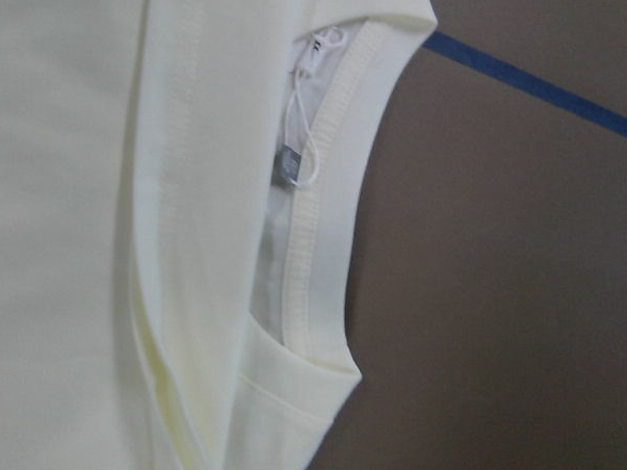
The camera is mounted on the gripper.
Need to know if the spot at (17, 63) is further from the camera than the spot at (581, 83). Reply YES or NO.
NO
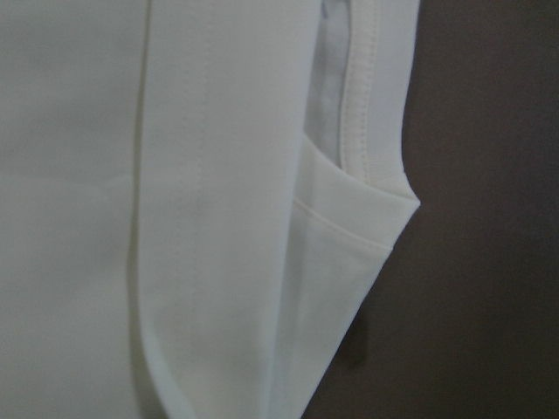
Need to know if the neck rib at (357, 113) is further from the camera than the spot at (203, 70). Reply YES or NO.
YES
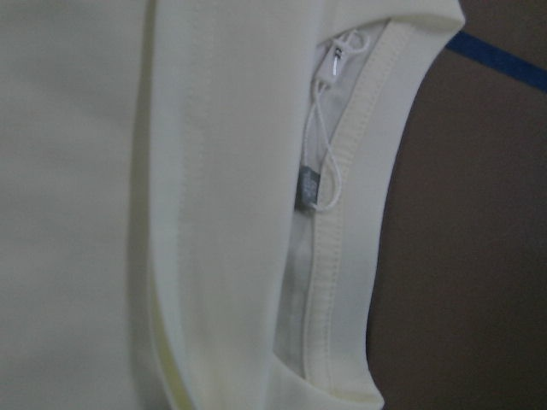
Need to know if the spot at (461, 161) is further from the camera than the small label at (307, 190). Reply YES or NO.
YES
